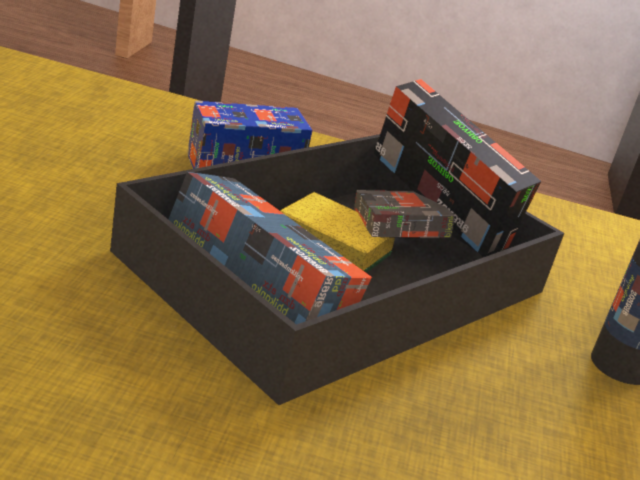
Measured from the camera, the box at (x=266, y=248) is 793 mm away.
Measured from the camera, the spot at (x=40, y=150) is 1043 mm away.
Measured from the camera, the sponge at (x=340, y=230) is 944 mm away.
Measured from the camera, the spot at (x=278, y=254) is 784 mm away.
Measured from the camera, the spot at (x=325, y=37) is 3701 mm away.
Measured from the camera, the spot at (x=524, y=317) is 933 mm away.
